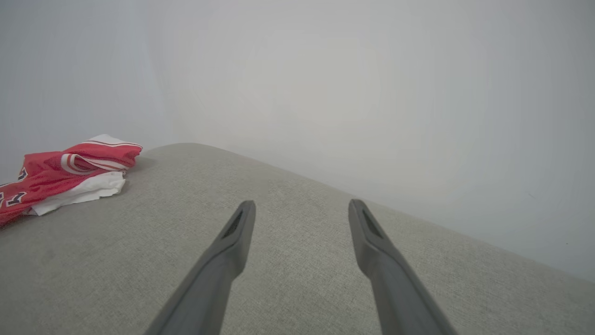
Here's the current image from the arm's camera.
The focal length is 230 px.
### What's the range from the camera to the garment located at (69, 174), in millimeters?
It's about 333 mm away.

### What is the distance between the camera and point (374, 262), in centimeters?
8 cm.

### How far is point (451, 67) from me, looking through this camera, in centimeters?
Roughly 35 cm from the viewpoint.

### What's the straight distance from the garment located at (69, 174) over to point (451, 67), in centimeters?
Around 60 cm, point to point.

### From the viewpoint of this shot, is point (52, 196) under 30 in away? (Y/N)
Y

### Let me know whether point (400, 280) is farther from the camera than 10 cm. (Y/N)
N

